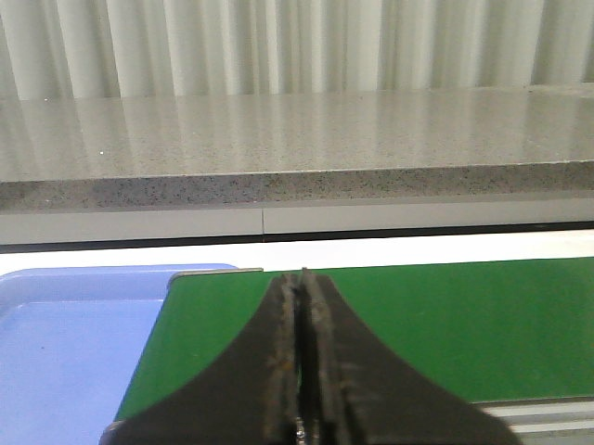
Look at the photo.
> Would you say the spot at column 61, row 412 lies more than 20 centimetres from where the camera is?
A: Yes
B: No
A: Yes
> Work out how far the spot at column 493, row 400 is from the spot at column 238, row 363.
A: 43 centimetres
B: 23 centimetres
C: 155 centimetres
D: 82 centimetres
B: 23 centimetres
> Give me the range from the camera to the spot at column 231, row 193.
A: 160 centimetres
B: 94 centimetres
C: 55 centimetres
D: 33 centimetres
C: 55 centimetres
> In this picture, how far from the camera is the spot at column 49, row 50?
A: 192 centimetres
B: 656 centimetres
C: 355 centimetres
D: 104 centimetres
D: 104 centimetres
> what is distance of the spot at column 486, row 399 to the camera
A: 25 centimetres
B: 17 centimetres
A: 25 centimetres
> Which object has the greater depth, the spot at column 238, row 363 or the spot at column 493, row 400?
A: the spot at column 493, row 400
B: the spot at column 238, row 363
A: the spot at column 493, row 400
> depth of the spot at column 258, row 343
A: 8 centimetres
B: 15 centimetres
A: 8 centimetres
